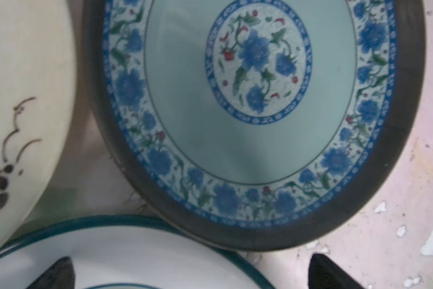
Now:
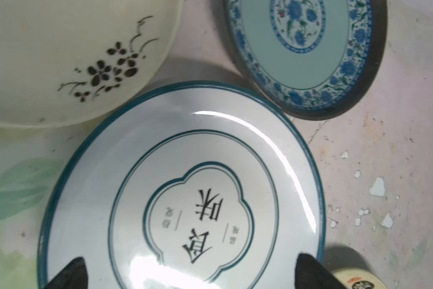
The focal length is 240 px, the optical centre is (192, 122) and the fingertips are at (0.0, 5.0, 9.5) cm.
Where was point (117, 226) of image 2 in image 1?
out of view
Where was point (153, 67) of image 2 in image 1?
[33, 187]
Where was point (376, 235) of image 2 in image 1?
out of view
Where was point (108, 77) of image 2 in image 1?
out of view
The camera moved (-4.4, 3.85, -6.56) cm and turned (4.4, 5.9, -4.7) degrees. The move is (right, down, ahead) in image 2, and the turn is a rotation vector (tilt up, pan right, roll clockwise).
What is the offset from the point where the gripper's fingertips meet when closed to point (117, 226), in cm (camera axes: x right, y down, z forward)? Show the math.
Match in image 1: out of view, so can't triangulate
Estimated depth ≈ 14.4 cm
Right of the camera ≈ -4.5 cm
Down from the camera ≈ 5.8 cm
From the fingertips = (right, down, depth) − fingertips = (-4.5, 5.8, 14.4) − (0.0, 5.0, 9.5) = (-4.5, 0.8, 4.9) cm
Between the fingers? no
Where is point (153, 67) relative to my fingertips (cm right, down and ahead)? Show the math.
Match in image 1: (33, 187)
Lens distortion: small
Corrected for the turn = (33, 187) rotated by (-4.4, -5.9, 4.7) degrees = (-16, 198)
Parallax in x = -16 − 153 = -169 px
Pixels from centre = -16 − 192 = -208 px
Depth = (focal length × move right − pixels from centre × move ahead) / parallax = (240 × (-4.4) − (-208) × (-6.56)) / (-169) = (-1056 − 1364.48) / (-169) = -2420.48 / (-169) = 14.3 cm
Right of the camera ≈ -2.3 cm
Down from the camera ≈ -3.1 cm
From the fingertips = (right, down, depth) − fingertips = (-2.3, -3.1, 14.3) − (0.0, 5.0, 9.5) = (-2.3, -8.1, 4.8) cm
Between the fingers? no
